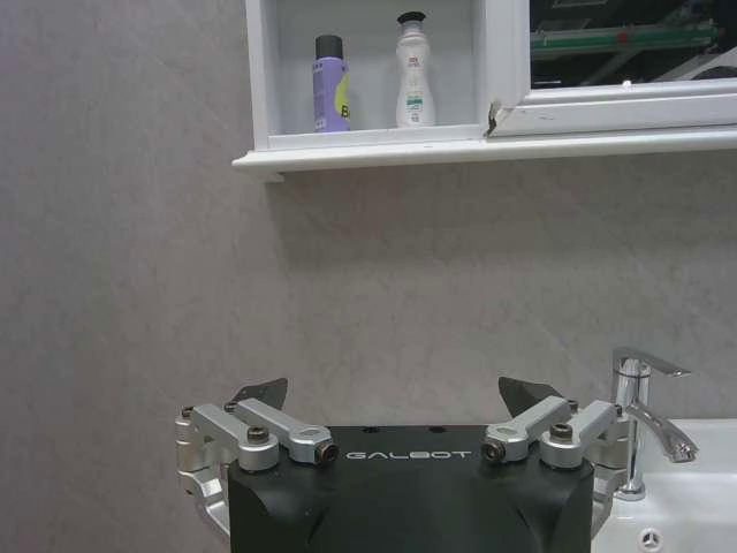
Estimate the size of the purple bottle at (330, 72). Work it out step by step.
Actual span ≈ 11.9 cm
Edges: (329, 36), (332, 131)
Span in the image = √((332 − 329)² + (131 − 36)²) = 95 px
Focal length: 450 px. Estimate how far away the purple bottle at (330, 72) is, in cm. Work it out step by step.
Distance = focal length × actual span / span in the image = 450 × 11.9 / 95 = 56.4 cm
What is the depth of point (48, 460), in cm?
72.6
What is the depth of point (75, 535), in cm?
73.9
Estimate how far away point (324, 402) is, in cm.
68.0
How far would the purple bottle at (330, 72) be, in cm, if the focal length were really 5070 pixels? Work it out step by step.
Distance = focal length × actual span / span in the image = 5070 × 11.9 / 95 = 635.1 cm
